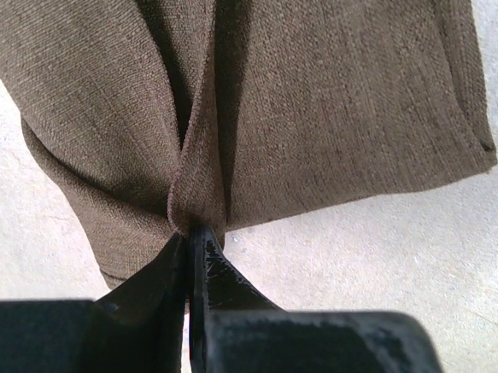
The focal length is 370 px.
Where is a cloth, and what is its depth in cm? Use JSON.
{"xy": [245, 95], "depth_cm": 12.9}
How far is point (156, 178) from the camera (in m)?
0.15
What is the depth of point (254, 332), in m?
0.03
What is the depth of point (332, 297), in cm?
17.4
